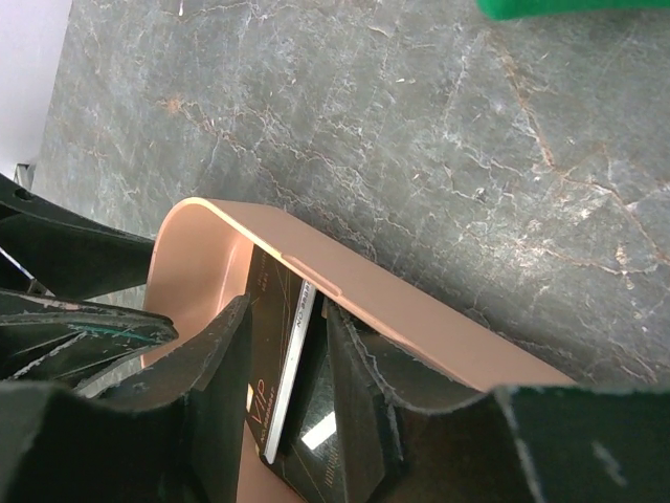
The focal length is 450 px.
> Calculate the distance from the spot at pixel <292, 92> to the tray seen at <398, 304>. Tell me briefly.
About 0.114 m.
> Check whether the distance from the camera to the tray seen at <398, 304> is below 0.3 m.
Yes
> From where this photo was taken, how far away is the spot at pixel <579, 211>? Tell me briefly.
Around 0.120 m.
> What distance separates the spot at pixel <114, 225> from the camera? Tell me briefly.
0.343 m.
